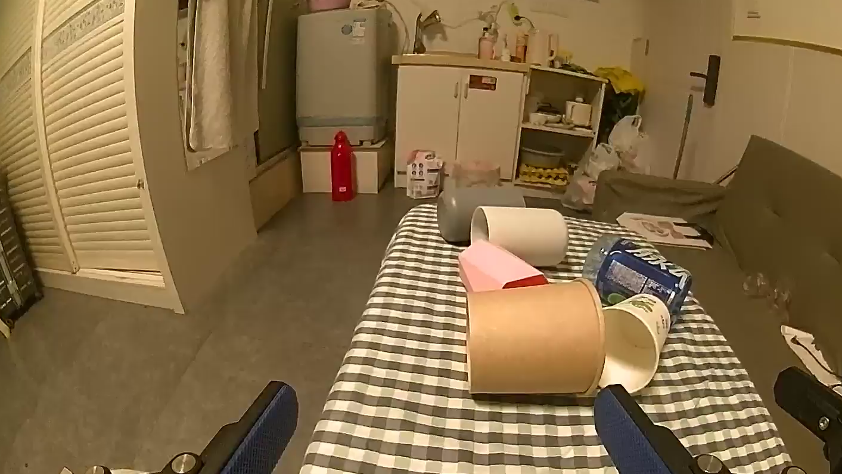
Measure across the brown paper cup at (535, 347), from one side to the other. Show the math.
Actual span ≈ 7.2 cm
Edges: (535, 286), (535, 394)
Span in the image = 394 - 286 = 108 px
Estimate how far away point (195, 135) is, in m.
0.947
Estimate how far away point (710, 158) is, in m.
1.265
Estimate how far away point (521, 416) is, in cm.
24.5
